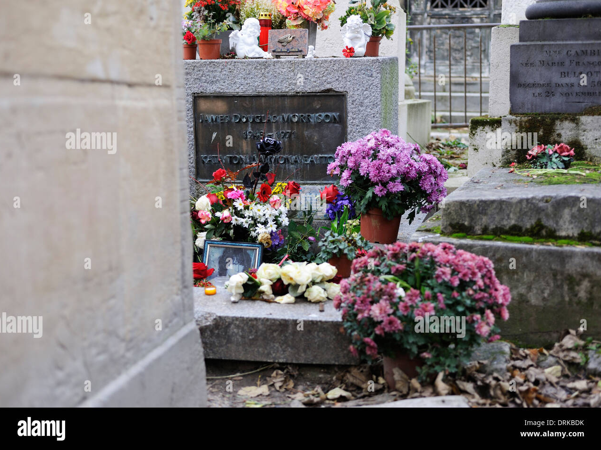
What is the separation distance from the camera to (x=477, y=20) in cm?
1354

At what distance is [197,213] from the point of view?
487 cm

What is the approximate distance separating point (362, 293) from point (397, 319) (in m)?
0.21

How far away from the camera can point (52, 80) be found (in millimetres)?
1672

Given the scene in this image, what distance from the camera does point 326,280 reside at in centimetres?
373

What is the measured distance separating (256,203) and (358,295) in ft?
6.78

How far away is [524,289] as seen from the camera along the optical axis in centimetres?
329

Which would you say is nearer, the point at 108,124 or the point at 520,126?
the point at 108,124

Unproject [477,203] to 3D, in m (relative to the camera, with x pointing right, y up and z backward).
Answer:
(0.95, 0.12, -3.46)

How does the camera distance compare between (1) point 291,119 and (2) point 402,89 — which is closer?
(1) point 291,119

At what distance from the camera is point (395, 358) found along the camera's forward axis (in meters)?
2.88

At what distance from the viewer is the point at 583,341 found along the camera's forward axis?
3206 mm

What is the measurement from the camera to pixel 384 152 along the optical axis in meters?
4.32

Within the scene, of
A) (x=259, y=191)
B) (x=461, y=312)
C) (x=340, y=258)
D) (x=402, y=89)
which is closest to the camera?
(x=461, y=312)

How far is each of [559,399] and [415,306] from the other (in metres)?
0.77

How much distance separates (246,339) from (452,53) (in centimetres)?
1141

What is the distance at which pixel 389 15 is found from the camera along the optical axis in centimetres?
547

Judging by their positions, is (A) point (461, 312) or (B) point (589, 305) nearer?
(A) point (461, 312)

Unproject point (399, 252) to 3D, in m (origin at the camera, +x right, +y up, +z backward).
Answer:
(0.45, -0.12, -2.93)

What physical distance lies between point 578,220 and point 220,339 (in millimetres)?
1959

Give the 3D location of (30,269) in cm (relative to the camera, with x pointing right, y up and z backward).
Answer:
(-68, -11, -162)

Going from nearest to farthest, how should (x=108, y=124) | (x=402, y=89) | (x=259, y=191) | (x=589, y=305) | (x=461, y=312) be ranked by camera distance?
(x=108, y=124)
(x=461, y=312)
(x=589, y=305)
(x=259, y=191)
(x=402, y=89)

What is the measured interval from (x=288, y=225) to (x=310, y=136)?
0.89 metres
